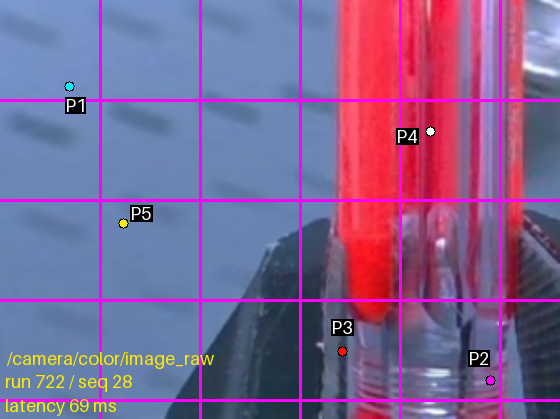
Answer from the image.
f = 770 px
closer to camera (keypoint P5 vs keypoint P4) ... keypoint P4
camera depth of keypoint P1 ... 0.21 metres
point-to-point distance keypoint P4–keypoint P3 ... 0.03 metres
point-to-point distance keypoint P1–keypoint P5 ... 0.04 metres
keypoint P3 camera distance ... 0.07 metres
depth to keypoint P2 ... 0.10 metres
